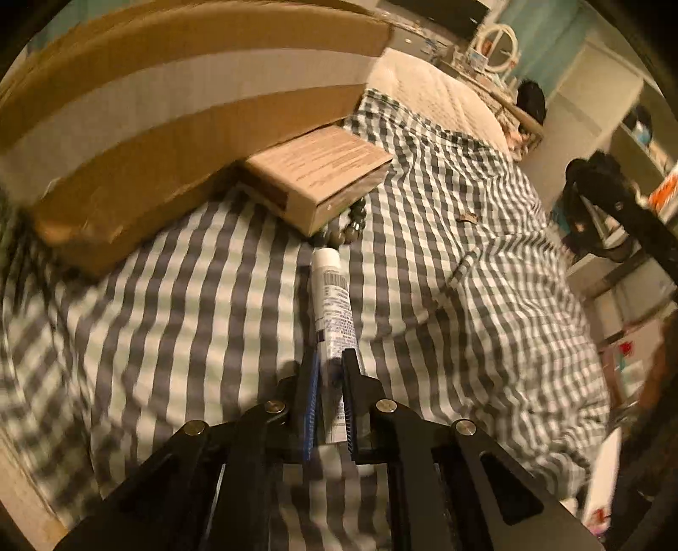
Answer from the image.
Question: distance from camera to the white tube? (in cm) Tell me briefly.
Answer: The camera is 14.4 cm from the white tube.

Question: Tell me the distance from the viewpoint to the point at (466,113). (in cm) Tell me briefly.
Answer: 33.2 cm, roughly.

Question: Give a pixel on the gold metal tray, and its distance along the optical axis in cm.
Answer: I can't spot any gold metal tray.

Question: Would you say the small printed carton sits under 20 cm away from the camera?
Answer: yes

Question: Which one's further back, the point at (267,420) or the point at (185,197)? Tell me briefly.
Answer: The point at (185,197) is farther.

